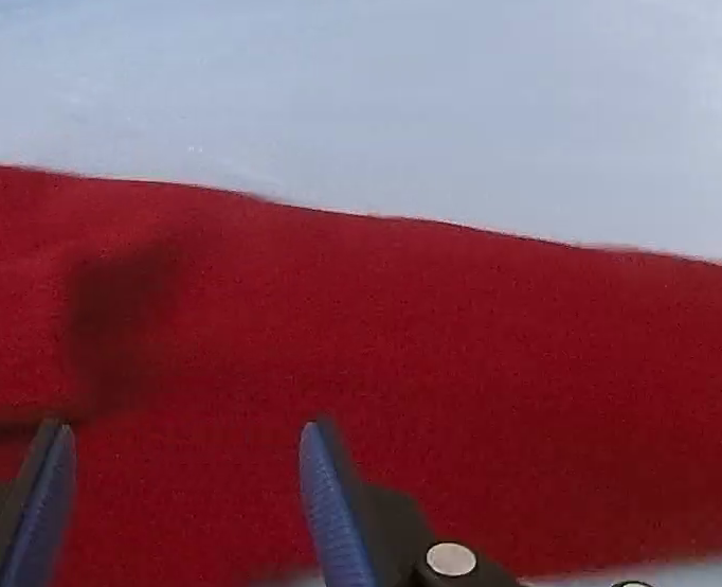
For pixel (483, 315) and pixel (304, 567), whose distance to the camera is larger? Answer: Pixel (483, 315)
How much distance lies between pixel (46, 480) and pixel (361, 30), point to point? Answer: 31.3 centimetres
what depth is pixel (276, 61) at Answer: 33.0 centimetres
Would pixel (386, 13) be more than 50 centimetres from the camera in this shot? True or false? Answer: False
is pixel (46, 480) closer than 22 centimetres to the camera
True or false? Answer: True
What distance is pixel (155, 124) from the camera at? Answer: 30.2 centimetres
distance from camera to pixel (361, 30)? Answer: 34.5 centimetres
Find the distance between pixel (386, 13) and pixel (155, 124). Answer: 15.1 centimetres
